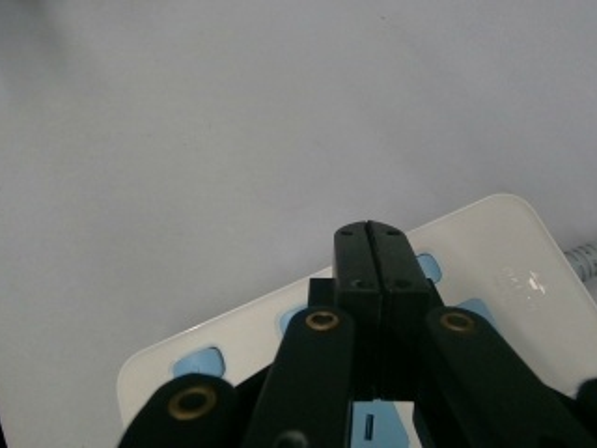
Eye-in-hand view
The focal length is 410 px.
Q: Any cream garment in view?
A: no
Q: At which pixel can you see a power strip, and how far away, in mm? If it isn't there, say 'can't see it'.
A: (527, 271), 133 millimetres
